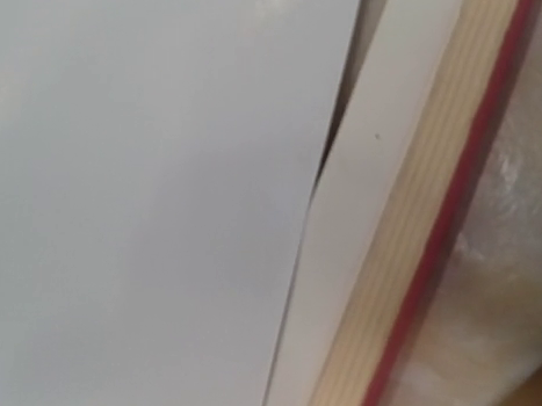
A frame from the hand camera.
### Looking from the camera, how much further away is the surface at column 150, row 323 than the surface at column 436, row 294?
4.1 centimetres farther.

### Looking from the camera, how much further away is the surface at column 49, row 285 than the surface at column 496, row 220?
7.0 centimetres farther.

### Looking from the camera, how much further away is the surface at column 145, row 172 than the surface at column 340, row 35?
2.8 centimetres farther.

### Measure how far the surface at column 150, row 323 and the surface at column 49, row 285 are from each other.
approx 5.3 centimetres

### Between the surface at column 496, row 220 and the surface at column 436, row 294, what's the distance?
About 2.7 centimetres, straight-line.

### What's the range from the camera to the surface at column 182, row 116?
I'd estimate 20.9 centimetres.

